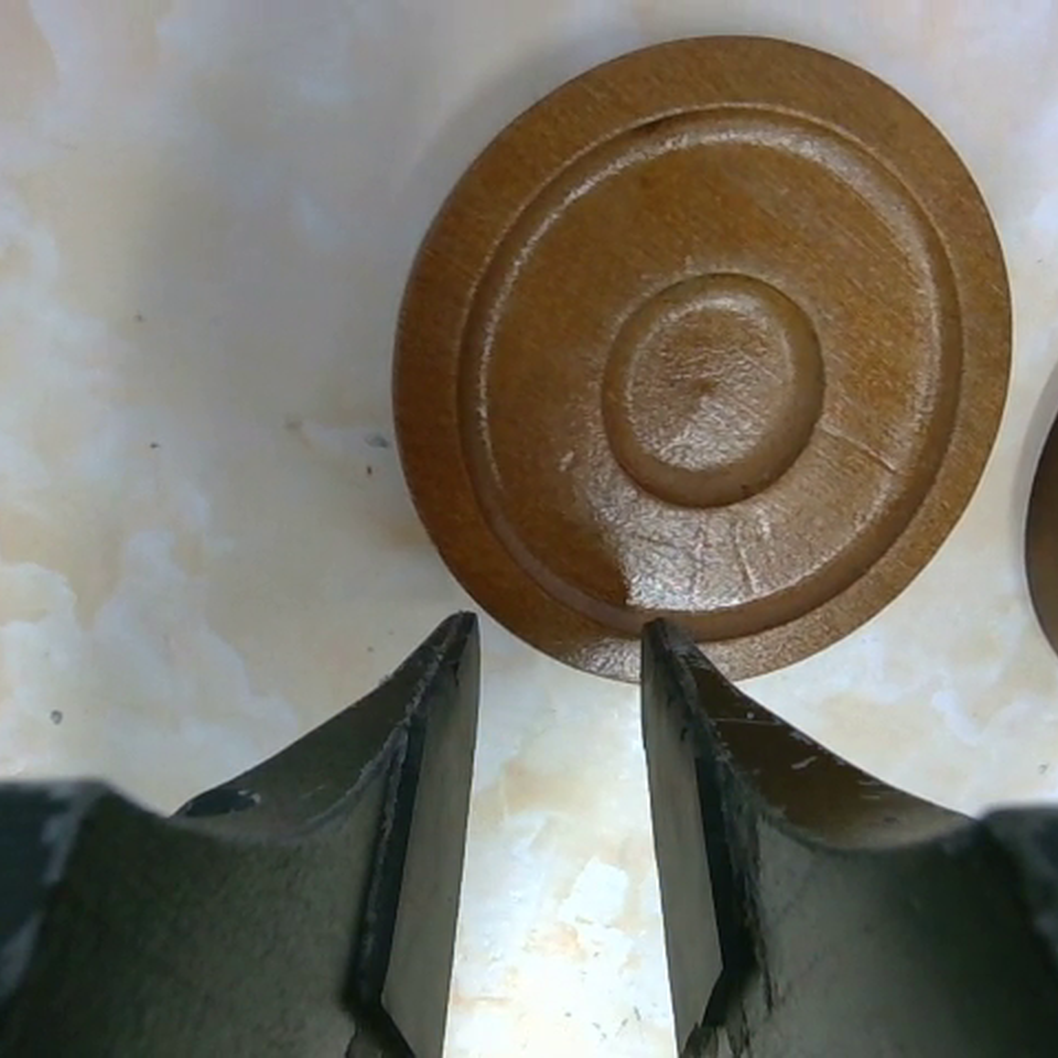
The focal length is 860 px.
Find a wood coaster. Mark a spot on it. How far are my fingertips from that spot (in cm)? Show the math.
Where the fingertips would meet: pixel (561, 641), depth ~ 14.9 cm
Wood coaster: pixel (699, 384), depth ~ 15.2 cm
Ahead = object depth - fingertip depth = 15.2 - 14.9 = 0.3 cm
Right of the fingertips ~ 2.4 cm
Down from the fingertips ~ -4.5 cm
Distance = sqrt(ahead**2 + right**2 + down**2) = sqrt(0.3**2 + 2.4**2 + (-4.5)**2) = 5.1 cm
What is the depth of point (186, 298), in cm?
13.6
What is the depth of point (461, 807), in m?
0.122
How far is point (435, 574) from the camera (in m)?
0.158
